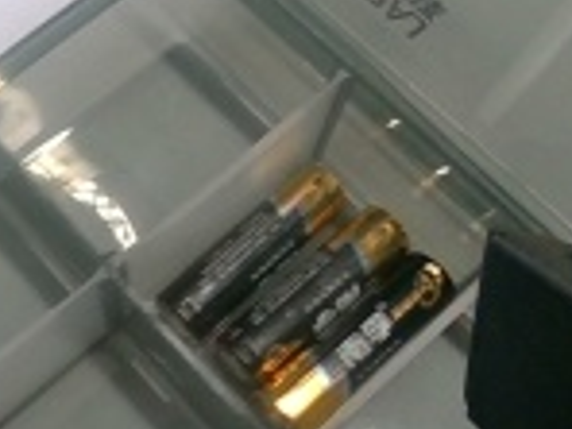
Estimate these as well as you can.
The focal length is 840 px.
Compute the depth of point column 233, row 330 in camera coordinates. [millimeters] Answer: 181 millimeters
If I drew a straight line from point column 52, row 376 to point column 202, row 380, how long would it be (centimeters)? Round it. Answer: 3 centimeters
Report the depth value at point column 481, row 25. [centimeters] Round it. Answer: 23 centimeters
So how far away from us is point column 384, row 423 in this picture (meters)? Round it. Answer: 0.19 meters
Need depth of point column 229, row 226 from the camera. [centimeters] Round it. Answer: 19 centimeters
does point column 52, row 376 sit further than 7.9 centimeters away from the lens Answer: yes
